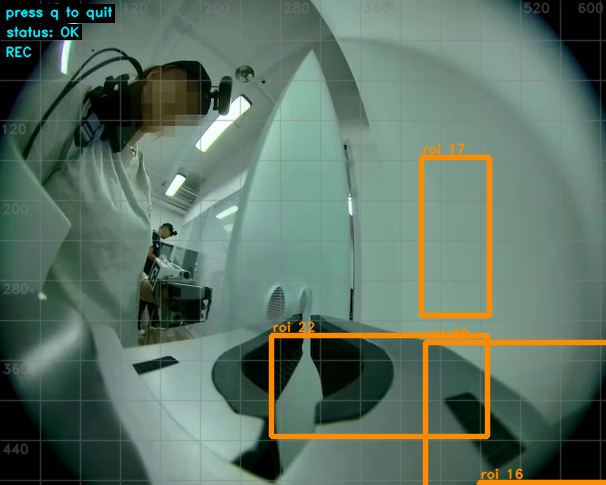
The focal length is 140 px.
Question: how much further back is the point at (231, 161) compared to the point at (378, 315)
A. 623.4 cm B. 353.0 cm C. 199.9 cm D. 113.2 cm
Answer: C

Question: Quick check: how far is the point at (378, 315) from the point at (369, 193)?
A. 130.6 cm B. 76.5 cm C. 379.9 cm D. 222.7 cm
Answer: B

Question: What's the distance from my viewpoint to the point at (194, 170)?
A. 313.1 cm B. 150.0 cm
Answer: A

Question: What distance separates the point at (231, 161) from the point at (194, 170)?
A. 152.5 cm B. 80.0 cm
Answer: A

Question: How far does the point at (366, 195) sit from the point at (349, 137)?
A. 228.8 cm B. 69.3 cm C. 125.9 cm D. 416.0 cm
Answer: B

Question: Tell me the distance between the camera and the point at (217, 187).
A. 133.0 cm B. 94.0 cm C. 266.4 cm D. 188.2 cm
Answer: C

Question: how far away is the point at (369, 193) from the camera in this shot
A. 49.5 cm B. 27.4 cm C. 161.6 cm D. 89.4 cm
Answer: D

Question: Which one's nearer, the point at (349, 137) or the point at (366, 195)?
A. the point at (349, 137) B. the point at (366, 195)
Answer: B

